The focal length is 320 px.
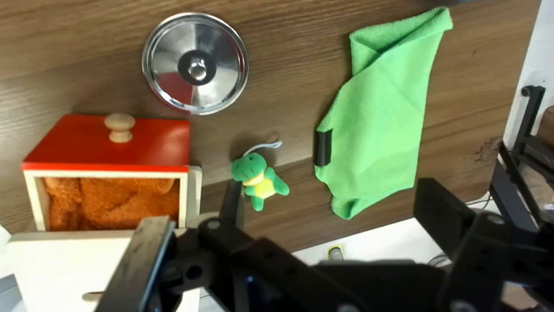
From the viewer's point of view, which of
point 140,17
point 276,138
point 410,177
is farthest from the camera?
point 410,177

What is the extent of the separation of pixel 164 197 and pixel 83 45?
148 mm

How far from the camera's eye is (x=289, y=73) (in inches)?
12.57

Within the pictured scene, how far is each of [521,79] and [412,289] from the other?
1444 mm

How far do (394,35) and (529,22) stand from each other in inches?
6.18

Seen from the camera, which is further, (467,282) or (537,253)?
(537,253)

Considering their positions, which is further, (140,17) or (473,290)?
(140,17)

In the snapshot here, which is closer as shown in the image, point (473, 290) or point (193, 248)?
point (473, 290)

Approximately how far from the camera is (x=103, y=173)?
0.233 m

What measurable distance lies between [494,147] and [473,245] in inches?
16.11

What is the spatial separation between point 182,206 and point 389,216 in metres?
0.329

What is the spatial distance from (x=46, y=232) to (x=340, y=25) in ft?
1.000

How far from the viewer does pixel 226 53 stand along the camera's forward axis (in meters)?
0.293

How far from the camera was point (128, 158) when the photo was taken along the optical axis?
0.806ft

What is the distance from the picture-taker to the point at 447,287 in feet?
0.253

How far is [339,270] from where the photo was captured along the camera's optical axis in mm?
95

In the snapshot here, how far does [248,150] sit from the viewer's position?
359 mm

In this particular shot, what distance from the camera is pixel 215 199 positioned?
0.396 metres

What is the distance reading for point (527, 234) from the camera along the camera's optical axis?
0.116m

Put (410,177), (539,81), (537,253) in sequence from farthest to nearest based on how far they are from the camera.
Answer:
(539,81) → (410,177) → (537,253)

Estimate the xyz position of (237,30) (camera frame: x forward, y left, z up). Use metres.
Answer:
(0.287, 0.035, 0.114)

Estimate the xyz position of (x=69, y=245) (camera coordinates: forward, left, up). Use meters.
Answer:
(0.247, 0.160, -0.069)

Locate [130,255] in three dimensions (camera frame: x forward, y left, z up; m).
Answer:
(0.100, 0.046, -0.031)
